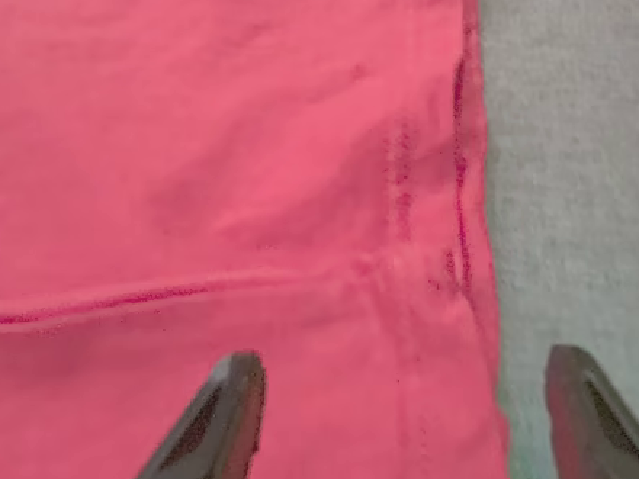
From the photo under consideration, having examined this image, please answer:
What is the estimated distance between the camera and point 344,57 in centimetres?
20.9

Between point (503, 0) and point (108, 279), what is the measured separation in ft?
0.486

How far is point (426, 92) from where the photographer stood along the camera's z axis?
0.570 ft

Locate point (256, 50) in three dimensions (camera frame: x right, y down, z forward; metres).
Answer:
(-0.018, -0.054, 0.217)

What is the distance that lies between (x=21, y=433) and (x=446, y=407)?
8.3 cm

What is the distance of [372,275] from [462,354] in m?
0.027

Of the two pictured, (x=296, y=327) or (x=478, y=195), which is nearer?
(x=296, y=327)

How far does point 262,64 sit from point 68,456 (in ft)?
0.397

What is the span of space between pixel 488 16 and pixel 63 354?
15.7 cm

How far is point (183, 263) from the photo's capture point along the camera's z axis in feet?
0.540

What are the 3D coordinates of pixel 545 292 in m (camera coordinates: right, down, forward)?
(0.049, 0.011, 0.150)

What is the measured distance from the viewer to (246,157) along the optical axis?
186 millimetres

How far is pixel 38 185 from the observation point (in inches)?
7.32

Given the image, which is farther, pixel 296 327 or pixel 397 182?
pixel 397 182

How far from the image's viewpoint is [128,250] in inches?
6.66

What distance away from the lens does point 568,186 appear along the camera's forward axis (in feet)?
0.558

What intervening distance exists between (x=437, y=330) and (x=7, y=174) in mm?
122

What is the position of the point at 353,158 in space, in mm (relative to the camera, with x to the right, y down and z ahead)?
(8, -19, 172)

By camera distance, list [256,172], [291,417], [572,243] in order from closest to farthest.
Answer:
[291,417]
[572,243]
[256,172]

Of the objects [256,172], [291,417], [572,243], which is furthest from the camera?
[256,172]

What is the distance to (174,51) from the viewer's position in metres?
0.217

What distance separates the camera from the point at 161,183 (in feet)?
0.599

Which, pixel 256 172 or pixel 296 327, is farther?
pixel 256 172
